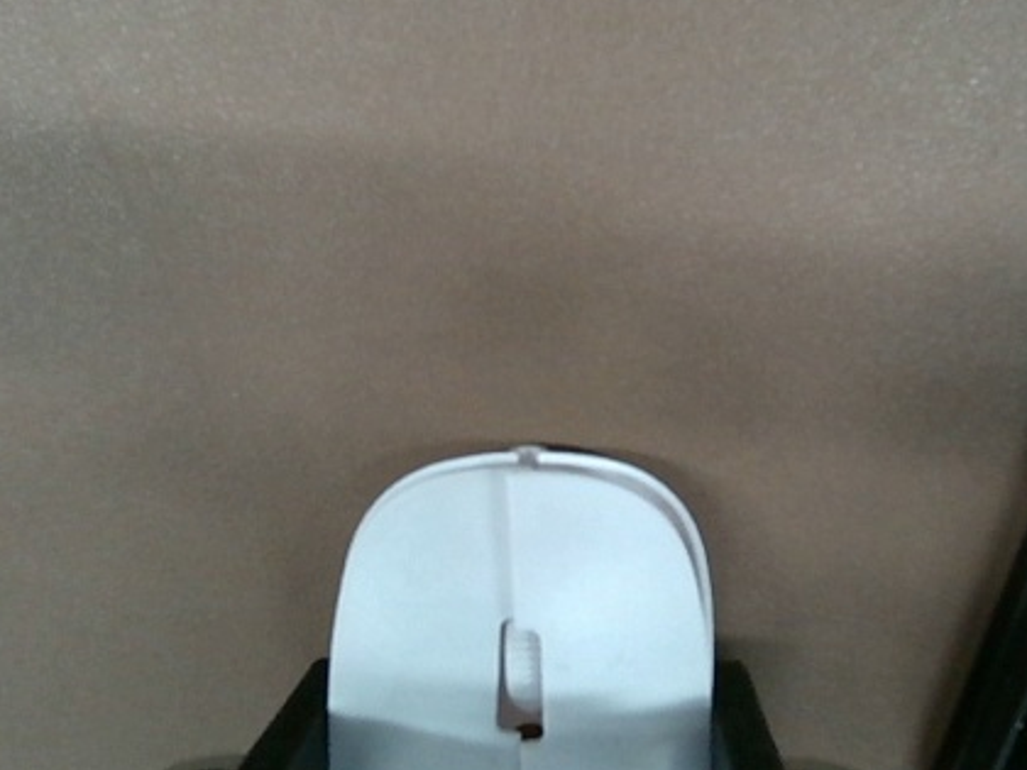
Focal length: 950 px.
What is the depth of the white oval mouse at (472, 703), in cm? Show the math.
Physical size ≈ 5.4 cm
Edges: (328, 703), (710, 703)
Size in the image = 710 - 328 = 382 px
Depth = focal length · physical size / size in the image = 950 · 5.4 / 382 = 13.4 cm
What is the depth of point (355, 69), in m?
0.134
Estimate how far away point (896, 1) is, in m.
0.133
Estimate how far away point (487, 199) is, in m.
0.138
